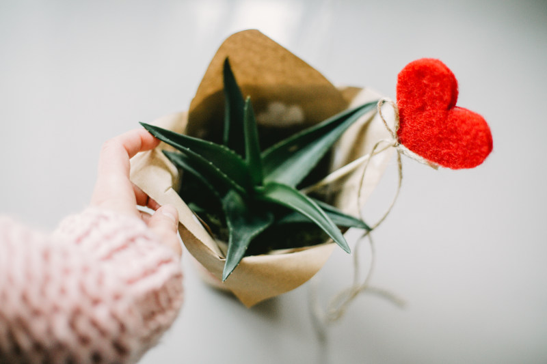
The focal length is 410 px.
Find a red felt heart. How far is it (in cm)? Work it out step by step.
Position in the image: (439, 118)
Edges: (406, 66), (472, 167)
Apparent size = √((472 − 406)² + (167 − 66)²) = 121 px
True size ≈ 6.5 cm
Depth = focal length × true size ÷ apparent size = 410 × 6.5 ÷ 121 = 22.0 cm
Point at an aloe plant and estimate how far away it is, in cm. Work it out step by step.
Position in the image: (260, 173)
Edges: (141, 124), (367, 227)
Apparent size = √((367 − 141)² + (227 − 124)²) = 248 px
True size ≈ 17.2 cm
Depth = focal length × true size ÷ apparent size = 410 × 17.2 ÷ 248 = 28.4 cm
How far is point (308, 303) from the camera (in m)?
0.380
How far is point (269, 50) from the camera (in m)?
0.279
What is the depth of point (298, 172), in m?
0.296
